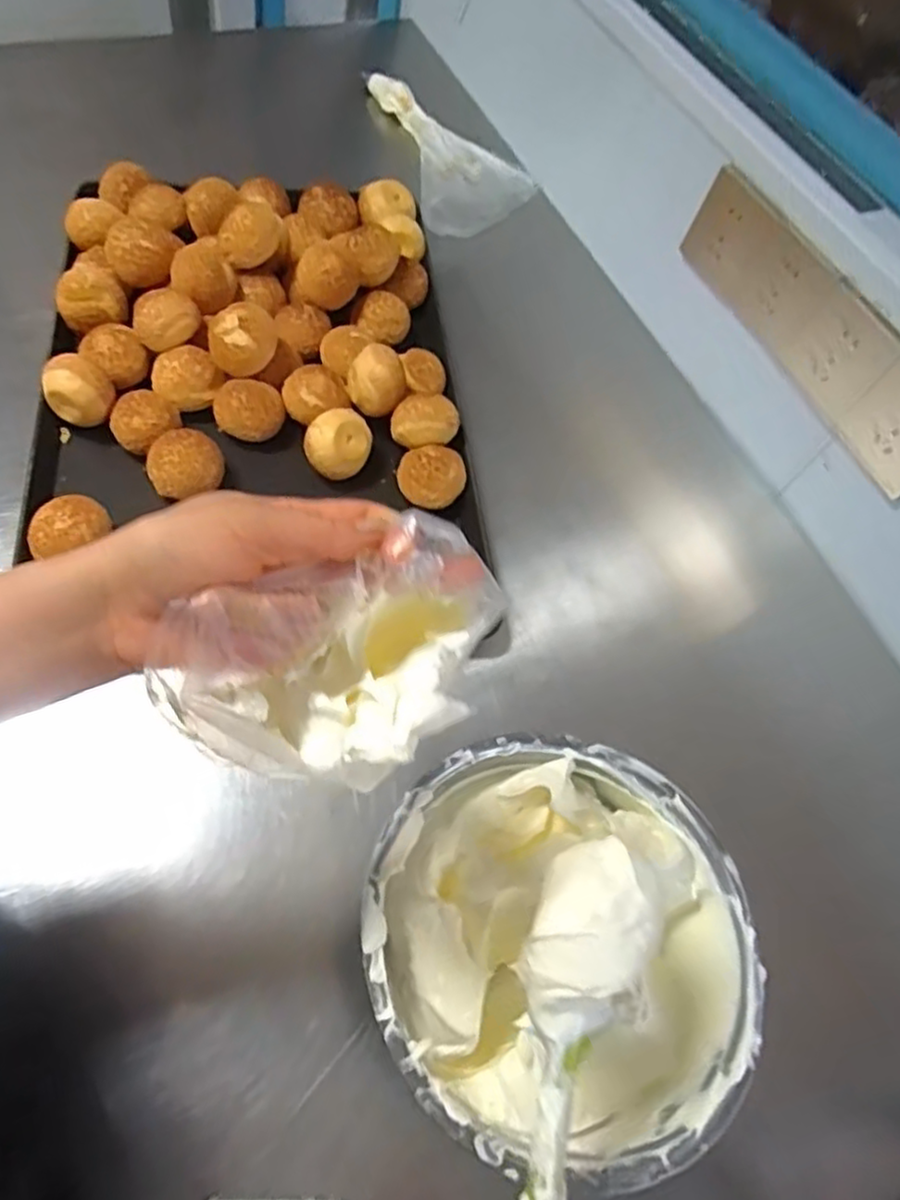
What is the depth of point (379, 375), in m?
0.67
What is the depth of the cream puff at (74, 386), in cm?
67.8
